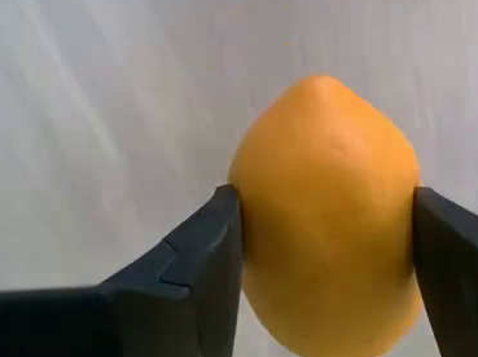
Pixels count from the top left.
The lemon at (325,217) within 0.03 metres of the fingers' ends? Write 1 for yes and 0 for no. 1
